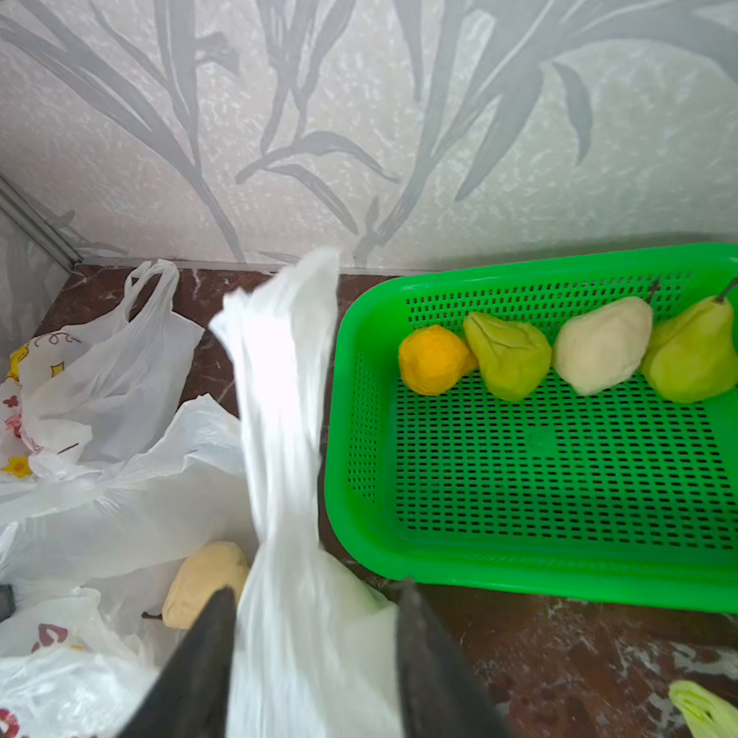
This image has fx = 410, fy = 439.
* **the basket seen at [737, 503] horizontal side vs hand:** right
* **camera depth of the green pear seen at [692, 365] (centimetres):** 35
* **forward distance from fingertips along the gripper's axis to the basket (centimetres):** 20
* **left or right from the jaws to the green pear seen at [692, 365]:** right
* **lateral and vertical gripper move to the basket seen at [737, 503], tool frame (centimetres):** 35 right and 15 down
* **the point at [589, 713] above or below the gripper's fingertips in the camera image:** below
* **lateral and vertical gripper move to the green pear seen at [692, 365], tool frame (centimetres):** 32 right and 6 down
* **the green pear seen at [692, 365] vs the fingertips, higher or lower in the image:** higher
